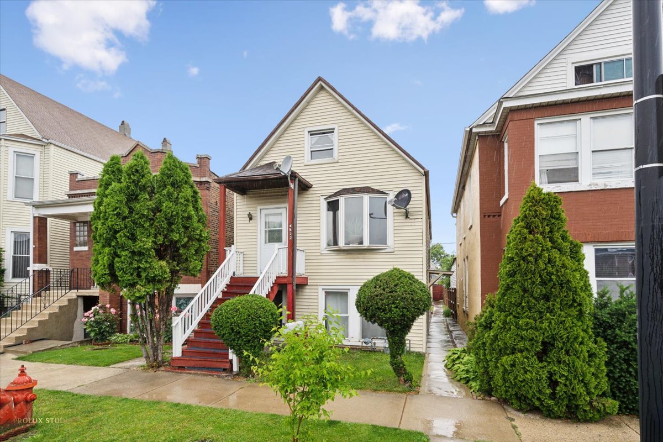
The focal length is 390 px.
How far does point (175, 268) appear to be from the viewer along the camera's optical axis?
8688mm

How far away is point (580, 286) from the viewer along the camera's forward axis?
18.7 feet

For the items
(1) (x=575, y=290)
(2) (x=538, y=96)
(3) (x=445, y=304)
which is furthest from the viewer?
(3) (x=445, y=304)

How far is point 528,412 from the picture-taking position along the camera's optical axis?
5.80 metres

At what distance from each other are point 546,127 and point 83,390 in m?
10.6

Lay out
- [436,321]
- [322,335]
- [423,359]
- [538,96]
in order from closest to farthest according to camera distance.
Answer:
[322,335], [538,96], [423,359], [436,321]

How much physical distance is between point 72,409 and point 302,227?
7280 millimetres

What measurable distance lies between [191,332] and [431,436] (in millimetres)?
6261

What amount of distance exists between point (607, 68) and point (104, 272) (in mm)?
11843

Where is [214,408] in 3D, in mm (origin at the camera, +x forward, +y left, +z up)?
(5996, 1817, -2908)

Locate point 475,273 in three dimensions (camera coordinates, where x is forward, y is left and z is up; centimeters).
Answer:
(1131, -422, -155)

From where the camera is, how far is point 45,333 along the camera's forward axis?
39.6 ft

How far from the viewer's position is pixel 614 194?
7.74 meters

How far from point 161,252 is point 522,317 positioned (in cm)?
738

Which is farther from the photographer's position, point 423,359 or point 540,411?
point 423,359

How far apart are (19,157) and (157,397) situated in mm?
14334

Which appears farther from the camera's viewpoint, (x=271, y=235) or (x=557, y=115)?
(x=271, y=235)

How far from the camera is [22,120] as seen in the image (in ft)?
53.2

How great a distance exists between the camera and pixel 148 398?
6566mm

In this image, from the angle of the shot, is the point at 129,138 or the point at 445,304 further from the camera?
the point at 445,304

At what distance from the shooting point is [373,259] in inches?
442

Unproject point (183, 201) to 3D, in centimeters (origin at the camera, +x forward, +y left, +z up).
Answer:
(865, 332, 43)

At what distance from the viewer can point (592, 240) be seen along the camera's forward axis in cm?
779
